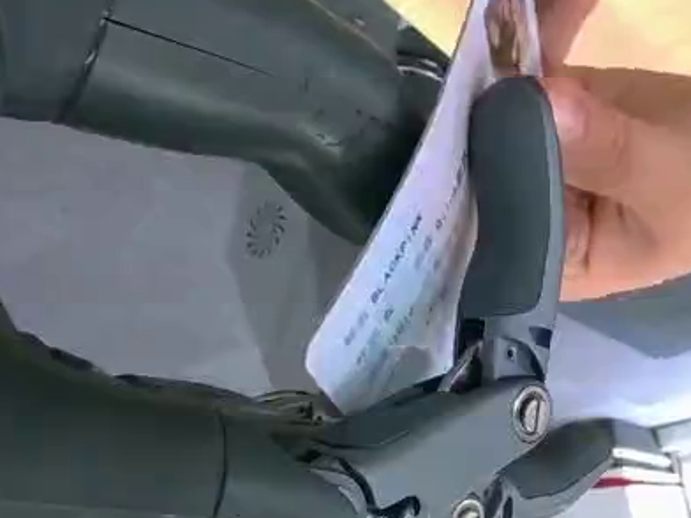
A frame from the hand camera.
[INFO] camera range to the point at (642, 41): 0.48 m.
[INFO] farther item, the point at (415, 64) vs the point at (281, 339): The point at (415, 64).
[INFO] sensor-to-point at (242, 372) distance: 3.53 m.
[INFO] 3D dist the point at (242, 372) to the point at (415, 64): 2.17 m.
